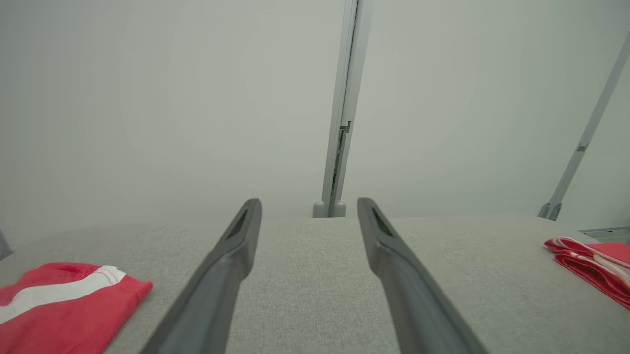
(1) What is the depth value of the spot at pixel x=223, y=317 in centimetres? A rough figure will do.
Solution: 6 cm
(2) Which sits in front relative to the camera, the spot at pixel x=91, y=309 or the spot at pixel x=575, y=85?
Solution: the spot at pixel x=91, y=309
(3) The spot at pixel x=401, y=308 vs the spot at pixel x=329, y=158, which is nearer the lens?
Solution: the spot at pixel x=401, y=308
